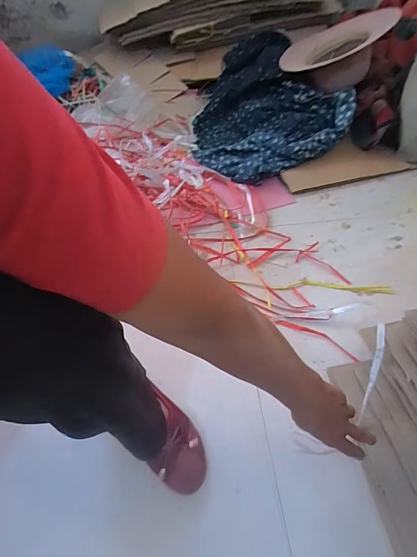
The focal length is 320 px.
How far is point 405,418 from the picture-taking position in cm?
48.7

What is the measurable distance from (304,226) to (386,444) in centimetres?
50.9

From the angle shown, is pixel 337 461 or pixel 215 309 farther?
pixel 337 461

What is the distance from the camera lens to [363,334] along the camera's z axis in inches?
24.01

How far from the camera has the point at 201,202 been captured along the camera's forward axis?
2.801ft

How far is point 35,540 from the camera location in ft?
1.595

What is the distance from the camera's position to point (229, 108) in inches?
42.14

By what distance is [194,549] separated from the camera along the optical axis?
0.470 metres

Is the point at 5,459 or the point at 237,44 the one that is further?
the point at 237,44

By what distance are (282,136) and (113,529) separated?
992 mm

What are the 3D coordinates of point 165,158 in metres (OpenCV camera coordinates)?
(-0.128, -0.360, 0.971)

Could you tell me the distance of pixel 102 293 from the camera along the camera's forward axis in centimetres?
18.8

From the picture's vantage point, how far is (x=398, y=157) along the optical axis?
3.117 ft

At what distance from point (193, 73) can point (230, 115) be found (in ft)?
0.903

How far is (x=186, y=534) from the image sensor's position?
484 mm

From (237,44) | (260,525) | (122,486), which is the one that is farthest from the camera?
(237,44)

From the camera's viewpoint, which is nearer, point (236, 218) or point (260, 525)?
point (260, 525)

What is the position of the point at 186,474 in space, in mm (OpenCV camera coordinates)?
(-33, 292, 482)

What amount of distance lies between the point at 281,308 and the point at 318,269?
0.482 ft

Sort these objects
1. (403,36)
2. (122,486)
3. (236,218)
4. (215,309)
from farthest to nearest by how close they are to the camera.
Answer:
(403,36) → (236,218) → (122,486) → (215,309)

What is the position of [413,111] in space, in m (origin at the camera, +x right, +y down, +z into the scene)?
(0.542, -0.440, 0.856)

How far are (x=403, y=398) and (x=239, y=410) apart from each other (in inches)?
10.19

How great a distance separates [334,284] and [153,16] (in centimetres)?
102.0
